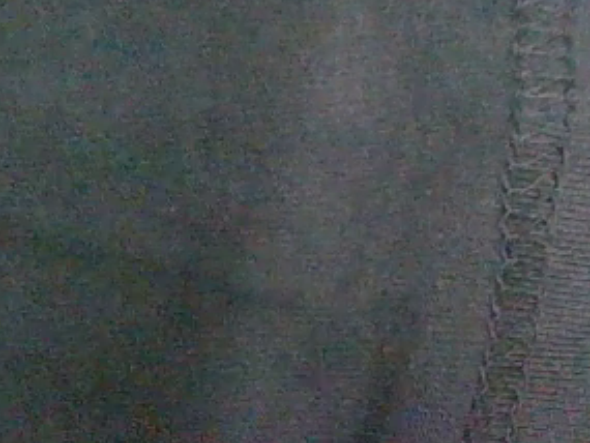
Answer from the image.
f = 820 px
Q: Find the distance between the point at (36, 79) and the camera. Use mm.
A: 98 millimetres
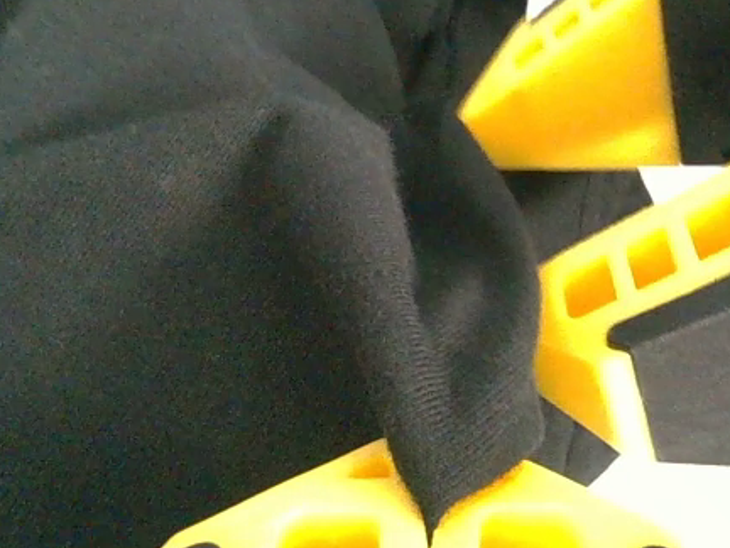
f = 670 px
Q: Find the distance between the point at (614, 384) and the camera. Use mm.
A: 101 millimetres
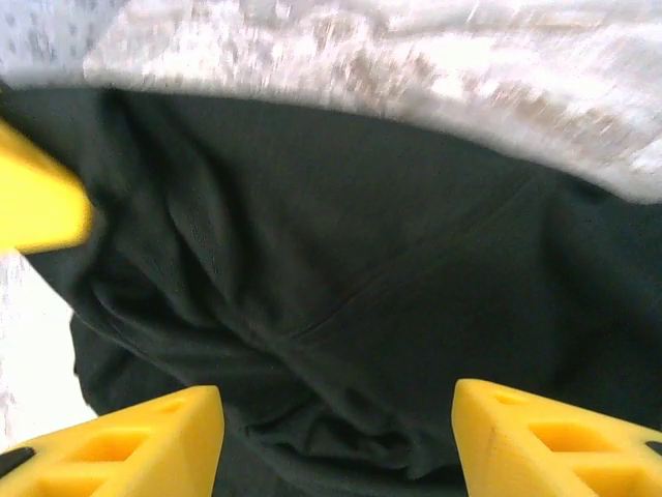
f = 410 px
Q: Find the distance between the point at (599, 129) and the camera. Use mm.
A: 297 millimetres
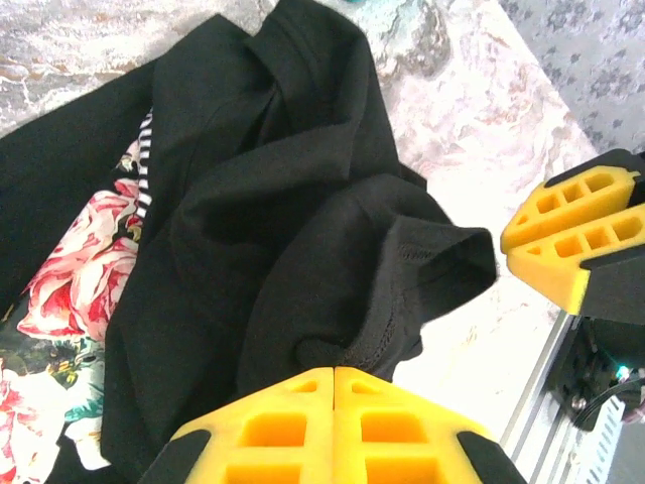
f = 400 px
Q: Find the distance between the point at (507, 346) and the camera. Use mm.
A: 371 millimetres
